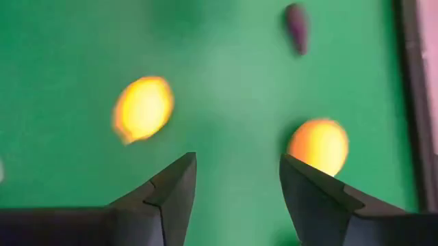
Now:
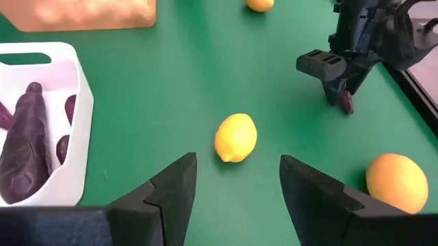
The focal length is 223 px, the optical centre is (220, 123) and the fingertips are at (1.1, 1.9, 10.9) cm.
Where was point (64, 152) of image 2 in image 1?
out of view
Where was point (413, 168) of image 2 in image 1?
[334, 134]
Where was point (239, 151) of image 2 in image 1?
[148, 129]
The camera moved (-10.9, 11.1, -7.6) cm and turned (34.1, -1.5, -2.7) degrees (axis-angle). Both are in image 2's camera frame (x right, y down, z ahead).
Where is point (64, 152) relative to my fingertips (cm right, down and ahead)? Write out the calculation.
In image 1: out of view, so can't triangulate
Depth by eye ~ 25.5 cm
Right of the camera ~ -18.0 cm
Down from the camera ~ 3.3 cm
From the fingertips = (right, down, depth) - fingertips = (-18.0, 3.3, 25.5) - (1.1, 1.9, 10.9) = (-19.1, 1.4, 14.6) cm
If I closed now, would that point be between the fingertips? no
